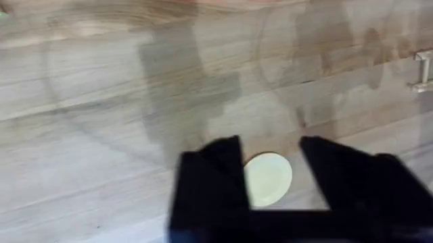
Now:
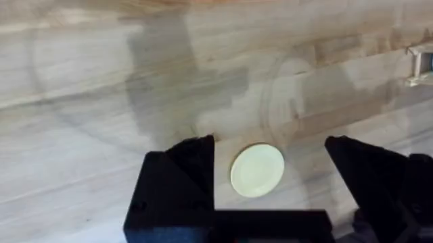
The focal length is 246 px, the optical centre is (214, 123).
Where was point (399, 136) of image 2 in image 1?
[409, 144]
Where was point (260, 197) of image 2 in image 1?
[268, 206]
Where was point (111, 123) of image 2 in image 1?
[121, 132]
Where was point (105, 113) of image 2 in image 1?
[115, 121]
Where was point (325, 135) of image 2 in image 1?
hidden
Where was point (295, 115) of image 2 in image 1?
[303, 123]
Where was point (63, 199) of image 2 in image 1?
[74, 206]
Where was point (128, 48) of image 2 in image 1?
[138, 59]
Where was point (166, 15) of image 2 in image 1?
[175, 27]
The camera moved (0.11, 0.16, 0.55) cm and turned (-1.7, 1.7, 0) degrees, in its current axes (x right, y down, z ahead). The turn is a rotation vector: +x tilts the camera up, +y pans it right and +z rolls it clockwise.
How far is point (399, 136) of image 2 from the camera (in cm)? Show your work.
In image 1: (409, 144)
Lens distortion: small
Without the rotation = (409, 144) rotated by (1.7, -1.7, 0) degrees = (397, 136)
Parallax in x = 397 - 399 = -2 px, too small to triangulate
Depth by eye ~ 58.4 cm
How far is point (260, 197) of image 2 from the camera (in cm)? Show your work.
In image 1: (268, 206)
Lens distortion: small
Without the rotation = (268, 206) rotated by (1.7, -1.7, 0) degrees = (260, 197)
Parallax in x = 260 - 260 = 0 px, too small to triangulate
Depth by eye ~ 51.3 cm
